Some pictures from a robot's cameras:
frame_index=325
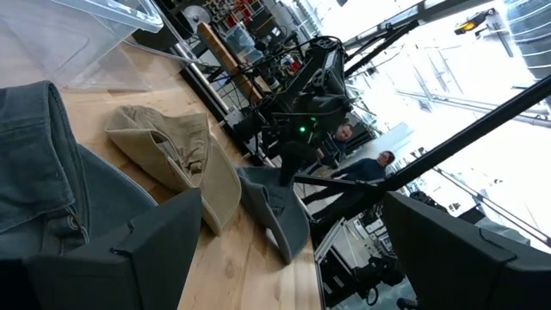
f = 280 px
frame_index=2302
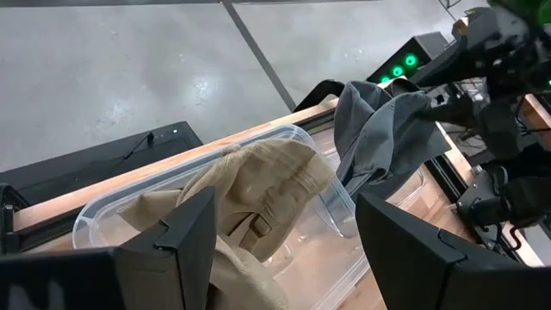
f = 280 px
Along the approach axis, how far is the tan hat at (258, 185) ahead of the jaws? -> ~16.3 centimeters
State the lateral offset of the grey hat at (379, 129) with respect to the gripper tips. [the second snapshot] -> Right 11.6 centimeters
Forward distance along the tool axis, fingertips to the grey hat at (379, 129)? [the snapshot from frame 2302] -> ~24.3 centimeters
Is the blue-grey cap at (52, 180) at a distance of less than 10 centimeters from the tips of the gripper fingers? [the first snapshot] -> No
